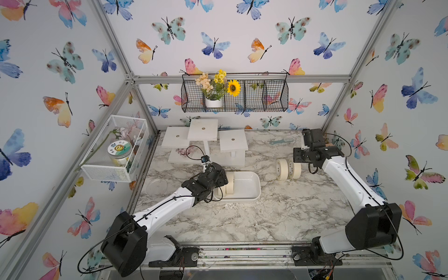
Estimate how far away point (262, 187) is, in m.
0.967
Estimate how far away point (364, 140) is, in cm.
88.3
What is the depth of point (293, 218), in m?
0.863
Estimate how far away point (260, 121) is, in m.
1.224
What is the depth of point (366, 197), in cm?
45.1
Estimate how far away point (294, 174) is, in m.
0.933
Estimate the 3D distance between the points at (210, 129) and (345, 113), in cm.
79.4
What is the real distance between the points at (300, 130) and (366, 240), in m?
0.912
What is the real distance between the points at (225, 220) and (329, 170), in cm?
53.2
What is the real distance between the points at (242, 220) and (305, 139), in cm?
48.2
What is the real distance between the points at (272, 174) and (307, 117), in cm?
46.6
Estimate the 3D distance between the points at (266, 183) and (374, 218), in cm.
58.0
